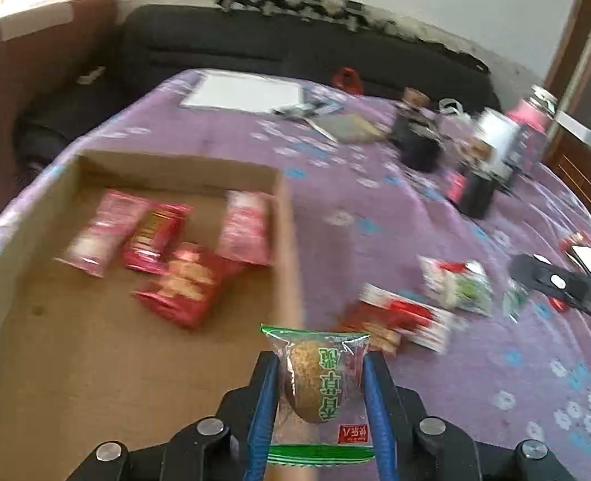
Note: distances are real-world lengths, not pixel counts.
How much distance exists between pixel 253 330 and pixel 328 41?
1447mm

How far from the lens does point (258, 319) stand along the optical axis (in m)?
0.223

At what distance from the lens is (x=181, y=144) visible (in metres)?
0.389

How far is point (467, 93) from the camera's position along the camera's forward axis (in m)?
1.393

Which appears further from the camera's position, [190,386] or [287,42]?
[287,42]

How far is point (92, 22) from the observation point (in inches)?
45.16

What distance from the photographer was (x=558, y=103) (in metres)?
1.259

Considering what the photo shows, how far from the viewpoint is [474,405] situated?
0.198 metres

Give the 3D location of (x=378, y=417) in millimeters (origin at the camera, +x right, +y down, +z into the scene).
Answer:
(21, 46, 80)

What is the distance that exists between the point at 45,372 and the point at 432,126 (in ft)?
1.737

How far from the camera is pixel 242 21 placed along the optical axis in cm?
129.2

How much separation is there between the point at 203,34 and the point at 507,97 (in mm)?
1608

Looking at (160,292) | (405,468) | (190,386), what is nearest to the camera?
(405,468)

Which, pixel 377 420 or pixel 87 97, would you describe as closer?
pixel 377 420

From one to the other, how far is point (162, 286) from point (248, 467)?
16.7 centimetres

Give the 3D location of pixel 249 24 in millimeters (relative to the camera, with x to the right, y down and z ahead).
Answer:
(-214, -953, 1294)

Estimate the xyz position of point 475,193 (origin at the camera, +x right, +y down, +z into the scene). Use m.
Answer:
(0.214, -0.060, 0.373)

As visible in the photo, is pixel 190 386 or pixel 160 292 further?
pixel 160 292

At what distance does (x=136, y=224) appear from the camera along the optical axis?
25.6 centimetres

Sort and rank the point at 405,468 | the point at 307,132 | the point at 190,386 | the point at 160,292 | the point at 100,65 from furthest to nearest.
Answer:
1. the point at 100,65
2. the point at 307,132
3. the point at 160,292
4. the point at 190,386
5. the point at 405,468

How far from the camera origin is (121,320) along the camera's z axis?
0.652 ft

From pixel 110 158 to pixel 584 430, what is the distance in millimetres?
496

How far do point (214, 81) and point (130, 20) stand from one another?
3.867 feet
